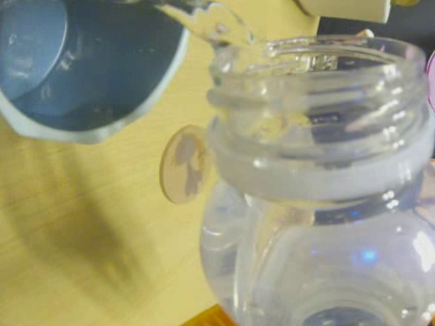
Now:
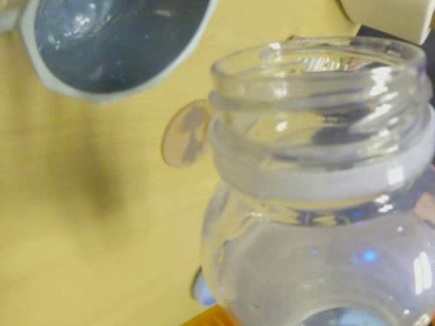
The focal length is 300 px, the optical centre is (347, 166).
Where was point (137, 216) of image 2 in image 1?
[164, 258]
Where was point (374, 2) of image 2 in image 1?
out of view
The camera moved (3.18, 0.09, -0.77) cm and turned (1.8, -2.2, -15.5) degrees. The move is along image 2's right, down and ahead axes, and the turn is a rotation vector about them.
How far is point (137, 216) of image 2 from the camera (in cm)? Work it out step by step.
In image 1: (164, 258)
Lens distortion: too large to triangulate
Estimated depth ≈ 30.2 cm
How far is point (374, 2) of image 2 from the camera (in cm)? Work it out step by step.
In image 1: out of view, so can't triangulate
Estimated depth ≈ 41.5 cm
